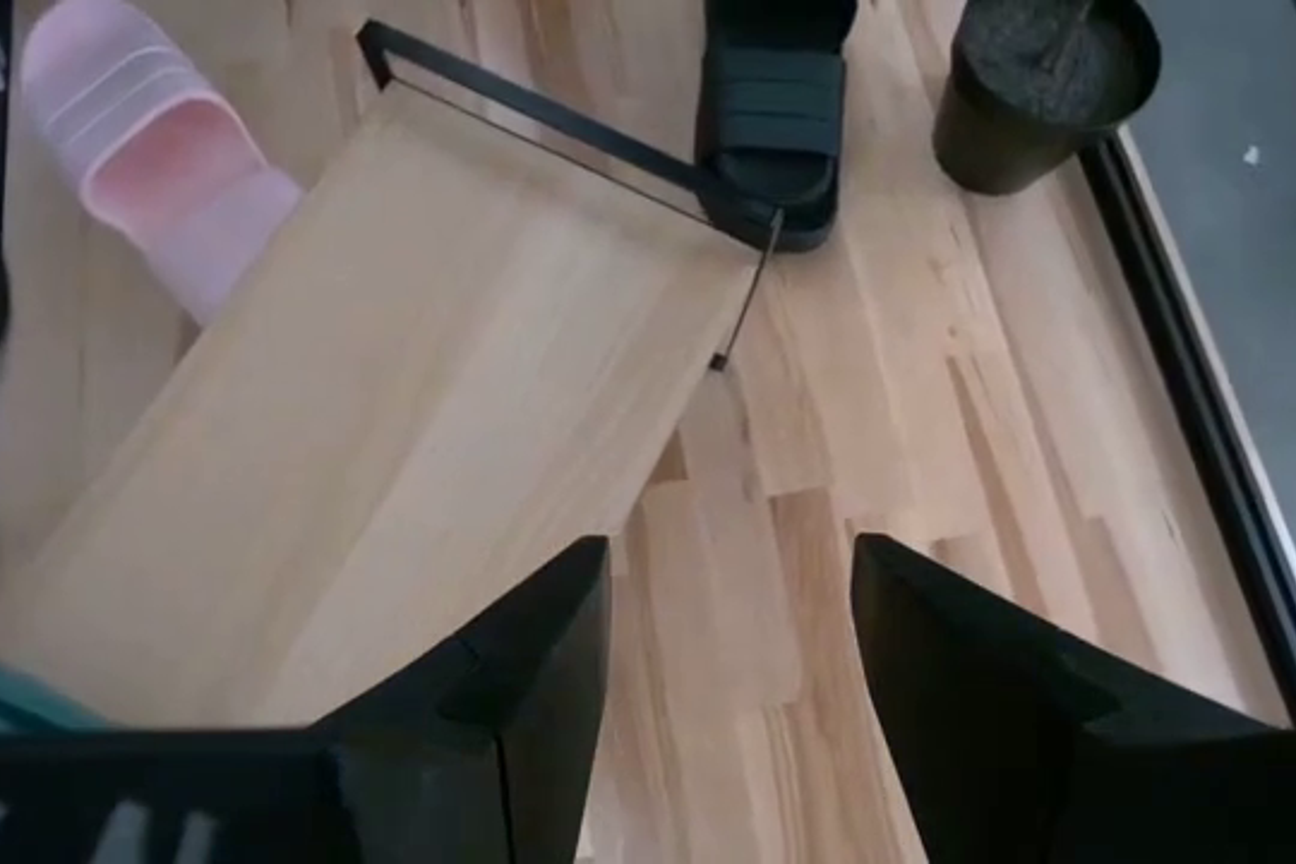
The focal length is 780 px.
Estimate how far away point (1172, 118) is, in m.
1.663
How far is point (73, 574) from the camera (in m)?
0.297
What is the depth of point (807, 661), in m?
0.451
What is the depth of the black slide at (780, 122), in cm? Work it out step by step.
True size ≈ 8.9 cm
Edge pixels: (700, 116), (841, 127)
Size in the image = √((841 - 700)² + (127 - 116)²) = 141 px
Depth = focal length · true size / size in the image = 780 · 8.9 / 141 = 49.2 cm
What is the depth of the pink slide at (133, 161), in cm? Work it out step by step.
True size ≈ 9.3 cm
Edge pixels: (86, 205), (211, 89)
Size in the image = √((211 - 86)² + (205 - 89)²) = 171 px
Depth = focal length · true size / size in the image = 780 · 9.3 / 171 = 42.4 cm
